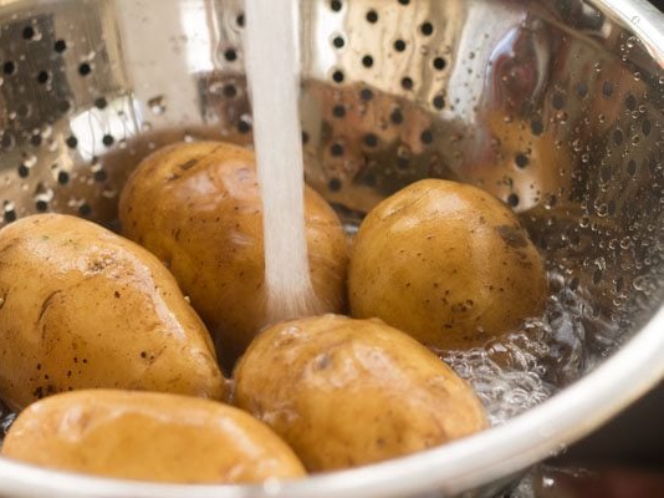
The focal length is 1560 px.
In terms of distance to the camera, which is greater: pixel (23, 323) or the potato @ (148, 440)? pixel (23, 323)
How far back from the lens is pixel (659, 138)? Give it in centimetres. Number only. 58.5
Let me know the depth of pixel (37, 306). Give it in centimetres. Number only. 55.3
I'd like the distance from the camera to pixel (3, 258). Give it in centimetres. Number only. 57.3
